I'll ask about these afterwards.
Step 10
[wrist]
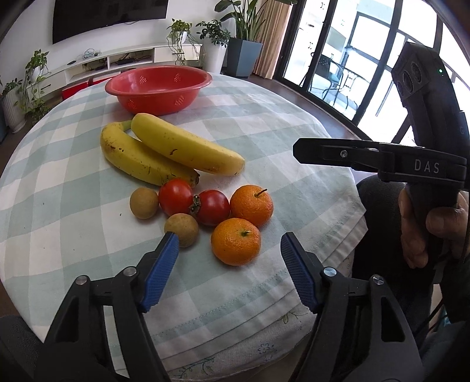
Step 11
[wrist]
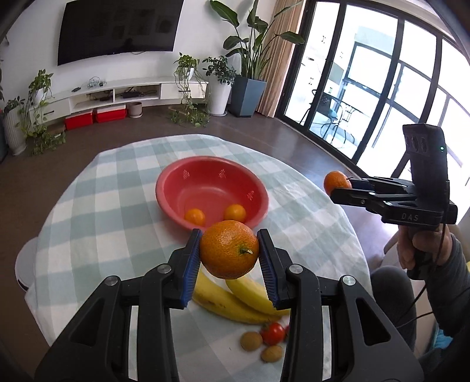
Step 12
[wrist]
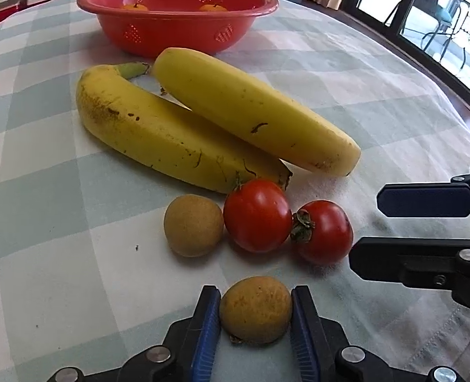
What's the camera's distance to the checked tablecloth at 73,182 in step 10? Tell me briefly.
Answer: About 158 mm.
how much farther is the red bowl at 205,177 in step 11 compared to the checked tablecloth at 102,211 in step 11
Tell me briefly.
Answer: Around 110 mm, I think.
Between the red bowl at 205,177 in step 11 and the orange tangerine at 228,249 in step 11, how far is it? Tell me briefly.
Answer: Roughly 307 mm.
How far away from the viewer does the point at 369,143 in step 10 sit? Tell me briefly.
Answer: 88 mm.
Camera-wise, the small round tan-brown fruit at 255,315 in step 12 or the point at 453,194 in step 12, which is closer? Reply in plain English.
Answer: Looks like the small round tan-brown fruit at 255,315 in step 12.
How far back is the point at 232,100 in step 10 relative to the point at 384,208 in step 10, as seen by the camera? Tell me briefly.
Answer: 200 mm more distance.
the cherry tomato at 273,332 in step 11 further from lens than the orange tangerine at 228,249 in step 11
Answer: Yes.
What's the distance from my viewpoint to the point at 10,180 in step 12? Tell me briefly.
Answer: Estimated at 151 mm.
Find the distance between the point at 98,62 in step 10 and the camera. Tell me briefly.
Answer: The depth is 1295 mm.
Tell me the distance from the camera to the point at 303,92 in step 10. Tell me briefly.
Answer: It's roughly 2175 mm from the lens.
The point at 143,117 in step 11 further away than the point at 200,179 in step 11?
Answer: Yes.
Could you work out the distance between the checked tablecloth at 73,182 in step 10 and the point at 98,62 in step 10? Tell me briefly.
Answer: Around 2293 mm.
